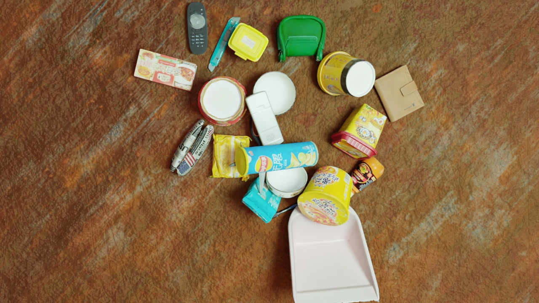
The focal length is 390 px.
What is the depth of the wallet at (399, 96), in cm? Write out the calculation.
Edge pixels: (388, 72), (408, 114)
True size across the view ≈ 13.1 cm
Apparent size = sqrt((408 - 388)^2 + (114 - 72)^2) = 47 px
Depth = focal length * true size / apparent size = 390 * 13.1 / 47 = 108.7 cm
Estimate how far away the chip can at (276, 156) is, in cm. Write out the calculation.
Edge pixels: (234, 162), (318, 154)
True size across the view ≈ 21.7 cm
Apparent size = sqrt((318 - 234)^2 + (162 - 154)^2) = 84 px
Depth = focal length * true size / apparent size = 390 * 21.7 / 84 = 100.8 cm
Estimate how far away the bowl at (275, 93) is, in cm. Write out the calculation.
Edge pixels: (260, 76), (291, 106)
True size across the view ≈ 11.9 cm
Apparent size = sqrt((291 - 260)^2 + (106 - 76)^2) = 43 px
Depth = focal length * true size / apparent size = 390 * 11.9 / 43 = 107.9 cm
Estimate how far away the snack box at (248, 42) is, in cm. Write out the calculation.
Edge pixels: (231, 33), (263, 51)
True size across the view ≈ 9.7 cm
Apparent size = sqrt((263 - 231)^2 + (51 - 33)^2) = 37 px
Depth = focal length * true size / apparent size = 390 * 9.7 / 37 = 102.2 cm
